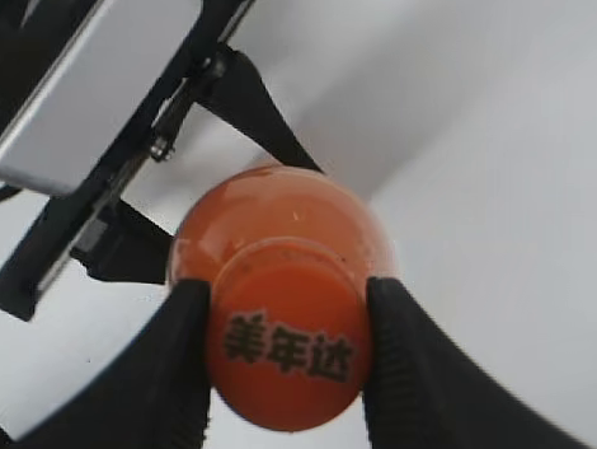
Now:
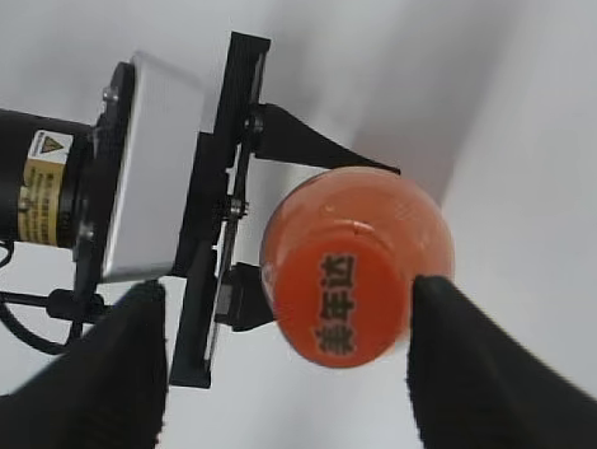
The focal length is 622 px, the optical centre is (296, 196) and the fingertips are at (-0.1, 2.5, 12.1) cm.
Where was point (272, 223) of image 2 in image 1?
[208, 198]
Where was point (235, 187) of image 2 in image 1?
[161, 121]
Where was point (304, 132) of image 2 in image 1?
[263, 101]
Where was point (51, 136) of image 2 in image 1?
out of view
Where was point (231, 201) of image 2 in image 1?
[156, 138]
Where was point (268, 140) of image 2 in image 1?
[220, 90]
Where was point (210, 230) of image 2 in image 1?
[116, 160]
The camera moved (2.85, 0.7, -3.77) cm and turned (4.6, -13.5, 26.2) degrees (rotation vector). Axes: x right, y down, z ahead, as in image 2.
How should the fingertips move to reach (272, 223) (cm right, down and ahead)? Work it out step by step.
Same point in image 1: (208, 198)
Lens distortion: small
Without the rotation = (208, 198) rotated by (-4.6, 13.5, -26.2) degrees = (372, 252)
Parallax in x = 372 - 272 = 100 px
Pixels from centre = 372 - 296 = 76 px
Depth = (focal length * move right - pixels from centre * move ahead) / parallax = (622 * 2.85 - 76 * (-3.77)) / 100 = (1772.7 - (-286.52)) / 100 = 2059.22 / 100 = 20.6 cm
Right of the camera = (x - centre x) * depth / focal length = (272 - 296) * 20.6 / 622 = -0.8 cm
Down from the camera = (y - centre y) * depth / focal length = (223 - 196) * 20.6 / 622 = 0.9 cm
From the fingertips = (right, down, depth) - fingertips = (-0.8, 0.9, 20.6) - (-0.1, 2.5, 12.1) = (-0.7, -1.6, 8.5) cm
Is that point where the fingertips would close? no
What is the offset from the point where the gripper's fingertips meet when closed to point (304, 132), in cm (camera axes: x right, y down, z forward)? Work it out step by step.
Same point in image 1: (263, 101)
Lens distortion: small
Without the rotation = (263, 101) rotated by (-4.6, 13.5, -26.2) degrees = (378, 141)
Parallax in x = 378 - 304 = 74 px
Pixels from centre = 378 - 296 = 82 px
Depth = (focal length * move right - pixels from centre * move ahead) / parallax = (622 * 2.85 - 82 * (-3.77)) / 74 = (1772.7 - (-309.14)) / 74 = 2081.84 / 74 = 28.1 cm
Right of the camera = (x - centre x) * depth / focal length = (304 - 296) * 28.1 / 622 = 0.4 cm
Down from the camera = (y - centre y) * depth / focal length = (132 - 196) * 28.1 / 622 = -2.9 cm
From the fingertips = (right, down, depth) - fingertips = (0.4, -2.9, 28.1) - (-0.1, 2.5, 12.1) = (0.5, -5.4, 16.0) cm
Is that point where the fingertips would close? no
